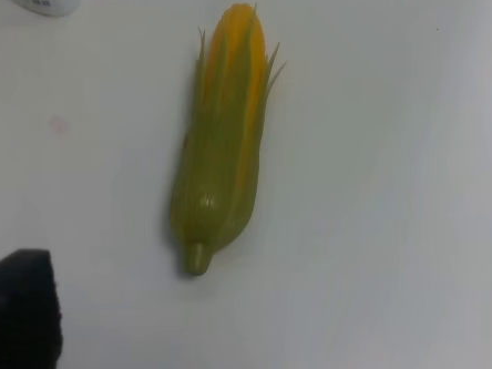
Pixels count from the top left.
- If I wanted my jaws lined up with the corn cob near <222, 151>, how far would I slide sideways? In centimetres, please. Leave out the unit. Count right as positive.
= -5.4
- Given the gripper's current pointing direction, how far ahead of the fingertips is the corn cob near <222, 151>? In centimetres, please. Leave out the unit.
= 24.9
